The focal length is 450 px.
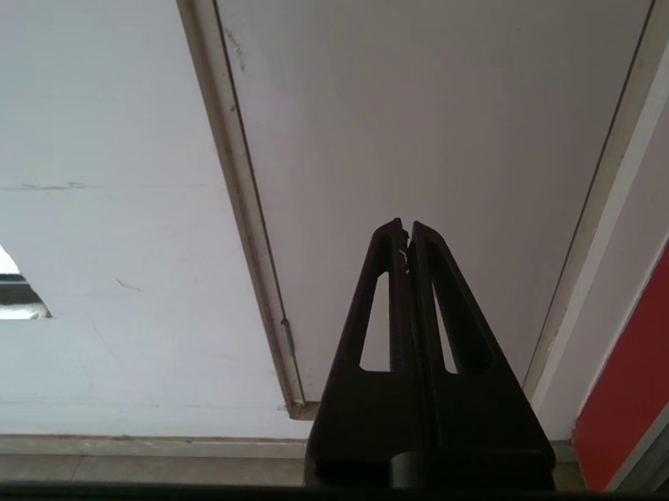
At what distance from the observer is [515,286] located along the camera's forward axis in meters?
0.764

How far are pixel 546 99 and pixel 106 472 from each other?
4.211 ft

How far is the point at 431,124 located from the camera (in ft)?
1.939

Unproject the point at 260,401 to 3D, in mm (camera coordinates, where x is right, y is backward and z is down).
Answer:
(-160, -1012, 335)

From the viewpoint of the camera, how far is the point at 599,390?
83.6cm

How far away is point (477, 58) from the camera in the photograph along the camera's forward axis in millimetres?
533

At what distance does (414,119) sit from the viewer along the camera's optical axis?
0.589m

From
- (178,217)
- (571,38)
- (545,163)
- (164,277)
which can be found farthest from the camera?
(164,277)

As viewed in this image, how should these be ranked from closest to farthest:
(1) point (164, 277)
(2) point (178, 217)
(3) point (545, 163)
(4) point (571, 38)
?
(4) point (571, 38) → (3) point (545, 163) → (2) point (178, 217) → (1) point (164, 277)

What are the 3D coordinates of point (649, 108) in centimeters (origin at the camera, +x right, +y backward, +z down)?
(39.5, -53.2, -17.8)

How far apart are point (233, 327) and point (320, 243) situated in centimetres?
25.0

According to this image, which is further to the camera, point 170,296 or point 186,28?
point 170,296

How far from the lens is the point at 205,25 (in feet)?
1.768

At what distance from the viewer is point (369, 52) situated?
541 millimetres

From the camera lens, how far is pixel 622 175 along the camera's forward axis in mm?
597

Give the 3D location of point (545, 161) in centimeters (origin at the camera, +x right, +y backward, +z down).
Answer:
(29.6, -60.9, -12.6)

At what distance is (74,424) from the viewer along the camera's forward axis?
1.140 meters

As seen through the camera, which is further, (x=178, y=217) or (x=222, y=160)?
(x=178, y=217)

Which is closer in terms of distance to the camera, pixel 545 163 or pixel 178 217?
pixel 545 163

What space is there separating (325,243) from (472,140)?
0.282 metres

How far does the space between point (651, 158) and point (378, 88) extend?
36.7 centimetres

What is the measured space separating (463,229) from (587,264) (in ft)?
0.707

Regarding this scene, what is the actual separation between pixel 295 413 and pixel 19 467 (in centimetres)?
76.7
